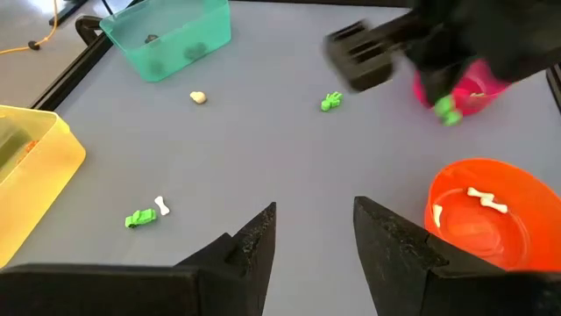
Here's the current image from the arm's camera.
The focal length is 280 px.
[INFO] the spot at x=232, y=182 z-depth (cm): 34.6
[INFO] the spot at x=403, y=71 z-depth (cm): 42.9
[INFO] the spot at x=441, y=162 z-depth (cm): 33.6
[INFO] the spot at x=144, y=220 z-depth (cm): 31.3
[INFO] the spot at x=48, y=204 z-depth (cm): 34.5
[INFO] the spot at x=152, y=154 z-depth (cm): 38.0
[INFO] 3D dist the spot at x=232, y=182 to the spot at x=48, y=204 (cm): 22.9
[INFO] the spot at x=131, y=192 camera distance (cm): 34.9
